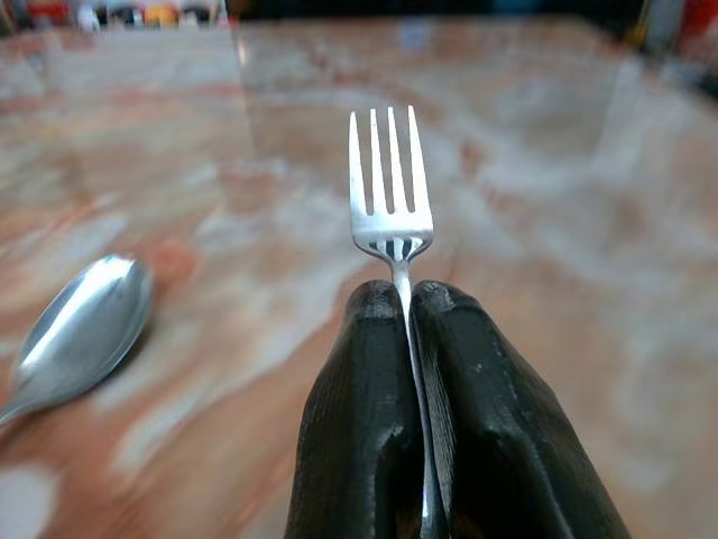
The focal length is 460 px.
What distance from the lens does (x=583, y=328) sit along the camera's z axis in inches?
6.87

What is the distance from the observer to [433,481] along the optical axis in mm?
72

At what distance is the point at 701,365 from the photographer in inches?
6.29

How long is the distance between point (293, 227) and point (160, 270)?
6.7 cm

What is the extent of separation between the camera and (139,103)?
1.392 ft

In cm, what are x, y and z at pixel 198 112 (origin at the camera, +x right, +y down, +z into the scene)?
(-14.0, -13.3, 39.8)

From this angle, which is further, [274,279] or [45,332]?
[274,279]

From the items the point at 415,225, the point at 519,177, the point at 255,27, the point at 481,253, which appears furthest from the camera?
the point at 255,27

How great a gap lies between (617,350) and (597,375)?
0.02 metres

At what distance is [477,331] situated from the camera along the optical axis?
0.239ft

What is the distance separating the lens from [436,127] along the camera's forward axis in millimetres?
353

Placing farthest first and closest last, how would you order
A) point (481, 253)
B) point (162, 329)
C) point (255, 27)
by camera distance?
point (255, 27) > point (481, 253) > point (162, 329)

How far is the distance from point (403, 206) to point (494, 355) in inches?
2.75

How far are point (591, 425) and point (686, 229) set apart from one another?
0.475 feet

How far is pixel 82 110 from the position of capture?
41.3cm

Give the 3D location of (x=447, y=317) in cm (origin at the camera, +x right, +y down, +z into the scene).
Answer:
(1.5, 0.9, 7.7)

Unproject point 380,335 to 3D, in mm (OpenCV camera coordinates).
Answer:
(3, 11, 73)

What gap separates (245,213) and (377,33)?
0.57 meters

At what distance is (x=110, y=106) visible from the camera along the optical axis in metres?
0.42

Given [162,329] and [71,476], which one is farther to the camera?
[162,329]

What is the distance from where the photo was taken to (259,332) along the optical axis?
0.17 m

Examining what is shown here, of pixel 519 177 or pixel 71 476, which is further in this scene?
pixel 519 177

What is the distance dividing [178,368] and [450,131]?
10.37 inches
